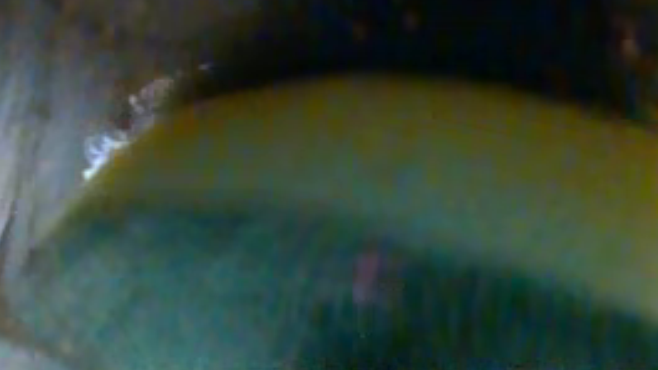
What's the depth of the surface at 33,142 in this frame? Give it in cm.
approx. 9.4 cm
If I drew a straight line from the surface at 112,50 to the surface at 33,142, how long would it be? Give it in cm.
approx. 1.6 cm
Between the surface at 125,93 and the surface at 194,279, how far is it? Give it in cm.
approx. 2.7 cm
Check: the surface at 485,83 nearer than 10 cm to camera? Answer yes or no.
yes
Estimate the distance from the camera to the surface at 194,279. Give it in cm.
approx. 7.2 cm
